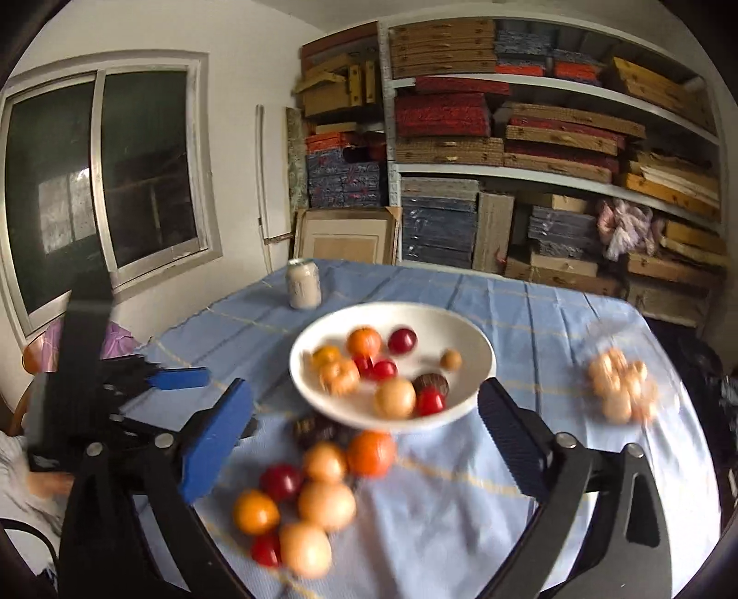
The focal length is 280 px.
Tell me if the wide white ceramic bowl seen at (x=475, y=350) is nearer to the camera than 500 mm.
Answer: Yes.
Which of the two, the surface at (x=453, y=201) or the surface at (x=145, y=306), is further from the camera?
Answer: The surface at (x=453, y=201) lies farther out.
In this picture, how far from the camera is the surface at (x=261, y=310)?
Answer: It's 563 mm away.
